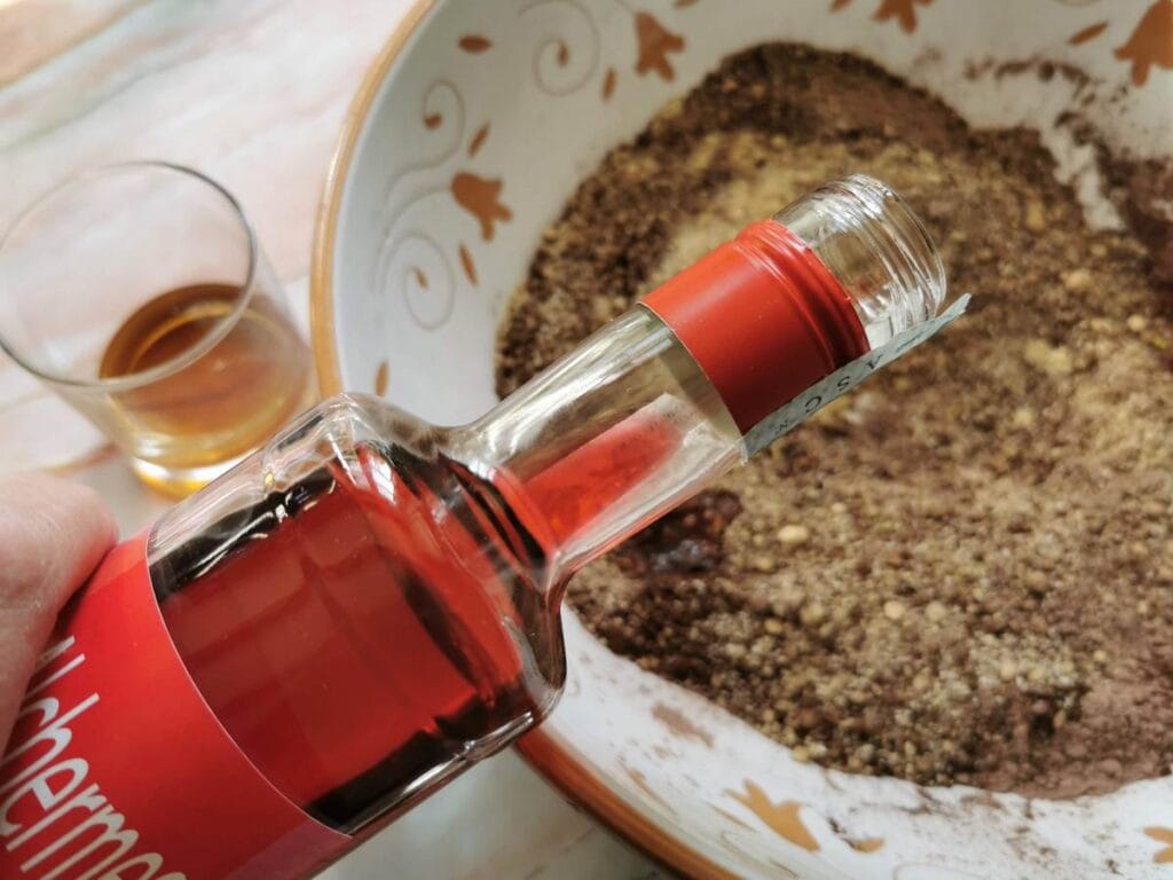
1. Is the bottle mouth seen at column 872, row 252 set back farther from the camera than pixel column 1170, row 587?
no
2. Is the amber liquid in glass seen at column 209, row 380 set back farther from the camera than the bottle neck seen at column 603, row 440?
yes
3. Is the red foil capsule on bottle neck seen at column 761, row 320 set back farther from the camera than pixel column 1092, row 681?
no
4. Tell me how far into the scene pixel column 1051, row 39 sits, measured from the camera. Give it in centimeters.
44.0 cm
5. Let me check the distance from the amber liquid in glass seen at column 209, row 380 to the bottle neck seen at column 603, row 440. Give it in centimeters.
14.9 cm
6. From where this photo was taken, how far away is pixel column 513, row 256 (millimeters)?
433 mm
